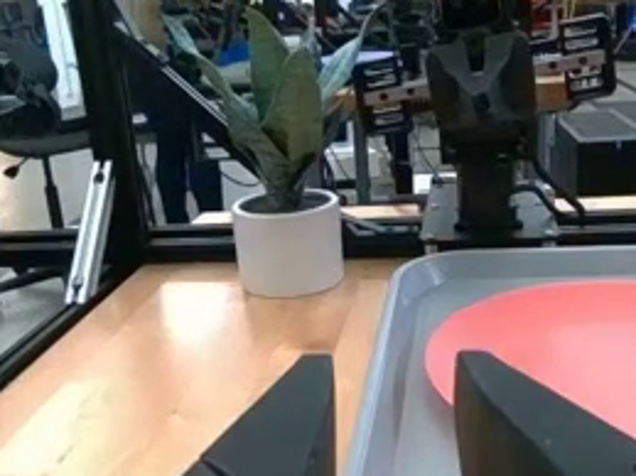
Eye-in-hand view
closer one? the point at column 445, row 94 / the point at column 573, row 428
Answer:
point at column 573, row 428
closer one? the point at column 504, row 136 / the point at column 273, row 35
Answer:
point at column 273, row 35
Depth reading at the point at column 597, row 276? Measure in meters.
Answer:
0.664
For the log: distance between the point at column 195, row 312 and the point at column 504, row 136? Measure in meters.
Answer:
0.315
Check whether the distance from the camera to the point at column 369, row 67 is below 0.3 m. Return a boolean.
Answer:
false
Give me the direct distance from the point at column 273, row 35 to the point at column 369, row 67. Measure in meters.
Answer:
0.078
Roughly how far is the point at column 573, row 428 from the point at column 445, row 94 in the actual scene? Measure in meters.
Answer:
0.534
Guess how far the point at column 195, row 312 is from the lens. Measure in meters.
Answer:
0.680
